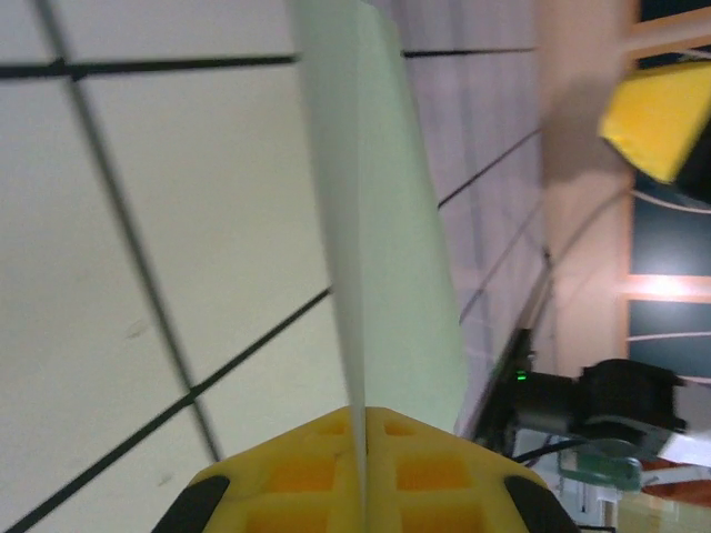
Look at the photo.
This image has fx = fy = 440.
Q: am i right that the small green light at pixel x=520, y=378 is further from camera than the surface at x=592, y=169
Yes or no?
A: No.
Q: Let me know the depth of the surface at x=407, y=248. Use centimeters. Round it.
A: Around 26 cm.
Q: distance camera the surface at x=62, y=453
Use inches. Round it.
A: Around 4 in.
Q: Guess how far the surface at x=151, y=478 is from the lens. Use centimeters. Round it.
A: The surface at x=151, y=478 sits about 13 cm away.
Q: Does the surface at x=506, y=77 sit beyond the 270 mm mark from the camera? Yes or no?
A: Yes.
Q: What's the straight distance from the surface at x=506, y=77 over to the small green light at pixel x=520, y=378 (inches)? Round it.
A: I get 13 in.
